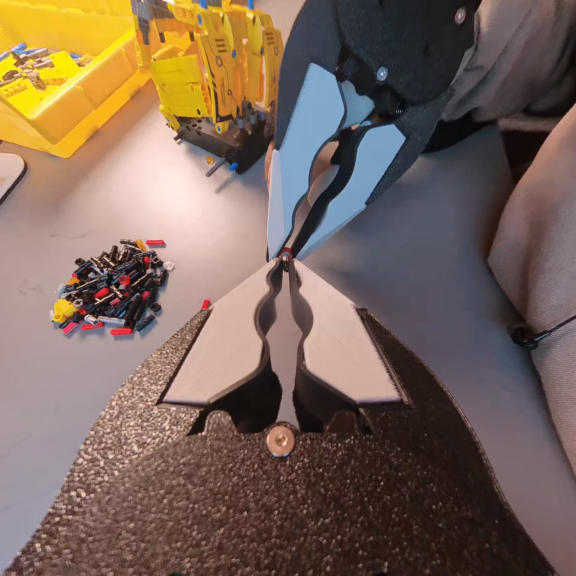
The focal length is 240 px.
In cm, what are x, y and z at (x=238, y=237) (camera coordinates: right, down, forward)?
(-4.6, -4.7, 22.7)

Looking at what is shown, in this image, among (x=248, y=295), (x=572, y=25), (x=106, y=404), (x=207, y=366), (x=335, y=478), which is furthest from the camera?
(x=572, y=25)

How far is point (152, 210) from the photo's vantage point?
244 mm

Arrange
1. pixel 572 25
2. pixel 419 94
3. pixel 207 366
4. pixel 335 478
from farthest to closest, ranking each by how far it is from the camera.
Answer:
pixel 572 25 → pixel 419 94 → pixel 207 366 → pixel 335 478

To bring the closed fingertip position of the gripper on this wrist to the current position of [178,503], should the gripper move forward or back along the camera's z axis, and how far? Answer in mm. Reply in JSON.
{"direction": "back", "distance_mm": 109}

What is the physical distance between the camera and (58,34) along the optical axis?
0.35 m

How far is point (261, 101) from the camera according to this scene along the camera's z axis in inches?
9.71

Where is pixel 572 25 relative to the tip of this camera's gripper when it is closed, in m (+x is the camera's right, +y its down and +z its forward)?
(0.231, -0.199, 0.044)

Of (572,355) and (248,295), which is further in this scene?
(572,355)

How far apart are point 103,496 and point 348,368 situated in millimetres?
61

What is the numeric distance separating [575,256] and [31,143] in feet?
1.64

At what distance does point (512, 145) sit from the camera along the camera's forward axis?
10.19 inches

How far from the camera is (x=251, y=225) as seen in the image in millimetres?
231

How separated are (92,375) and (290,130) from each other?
0.22 metres

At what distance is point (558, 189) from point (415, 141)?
102 mm

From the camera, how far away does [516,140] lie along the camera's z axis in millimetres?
261

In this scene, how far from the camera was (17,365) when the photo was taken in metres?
0.19

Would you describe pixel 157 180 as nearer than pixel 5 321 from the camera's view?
No

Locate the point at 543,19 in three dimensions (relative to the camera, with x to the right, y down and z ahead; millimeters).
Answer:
(197, -207, 186)

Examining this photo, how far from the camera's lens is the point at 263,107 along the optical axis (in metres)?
0.24

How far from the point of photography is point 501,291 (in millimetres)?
194

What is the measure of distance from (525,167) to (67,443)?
457 millimetres

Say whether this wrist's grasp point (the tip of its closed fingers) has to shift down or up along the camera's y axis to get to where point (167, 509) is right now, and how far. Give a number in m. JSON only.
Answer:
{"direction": "down", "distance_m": 0.053}

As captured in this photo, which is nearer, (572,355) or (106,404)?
(572,355)

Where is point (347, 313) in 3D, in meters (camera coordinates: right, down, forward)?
(0.023, 0.010, 0.095)

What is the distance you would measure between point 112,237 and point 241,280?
0.454 ft

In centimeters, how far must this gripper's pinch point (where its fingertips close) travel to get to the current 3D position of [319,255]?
7.0
